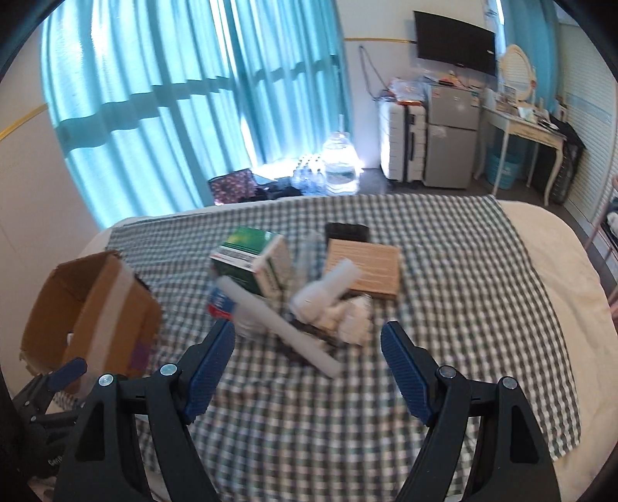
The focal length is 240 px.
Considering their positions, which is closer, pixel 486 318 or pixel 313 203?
pixel 486 318

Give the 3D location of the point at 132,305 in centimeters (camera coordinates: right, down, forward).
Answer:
(-25.2, 6.6, 27.0)

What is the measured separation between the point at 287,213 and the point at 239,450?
1.306ft

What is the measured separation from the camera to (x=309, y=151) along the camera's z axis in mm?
1871

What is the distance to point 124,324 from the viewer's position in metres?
0.25

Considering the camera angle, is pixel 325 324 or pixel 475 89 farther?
pixel 475 89

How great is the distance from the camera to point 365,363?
0.25 metres

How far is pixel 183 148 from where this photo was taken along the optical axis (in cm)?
107.9

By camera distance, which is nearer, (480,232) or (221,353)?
(221,353)

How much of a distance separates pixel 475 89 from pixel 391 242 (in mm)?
1770

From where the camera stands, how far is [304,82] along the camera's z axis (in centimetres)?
144.8

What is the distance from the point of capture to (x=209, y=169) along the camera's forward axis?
1.47 m

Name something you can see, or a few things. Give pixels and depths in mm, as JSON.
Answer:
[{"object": "green box", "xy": [251, 255], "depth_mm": 299}, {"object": "small fridge", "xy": [451, 135], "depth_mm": 1174}]

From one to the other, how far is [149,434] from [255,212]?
44.1 cm

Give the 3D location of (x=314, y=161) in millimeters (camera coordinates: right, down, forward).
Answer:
(42, -674, 1553)

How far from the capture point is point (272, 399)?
0.768ft

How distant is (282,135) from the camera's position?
1.79 m

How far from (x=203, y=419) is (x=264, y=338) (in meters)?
0.14
